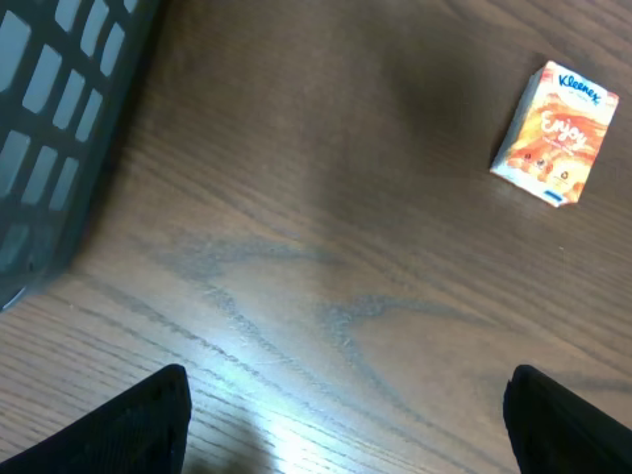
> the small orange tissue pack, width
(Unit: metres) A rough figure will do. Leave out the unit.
0.05
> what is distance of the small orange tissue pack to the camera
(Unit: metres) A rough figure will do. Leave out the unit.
0.25
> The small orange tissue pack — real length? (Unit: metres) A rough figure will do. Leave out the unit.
0.07
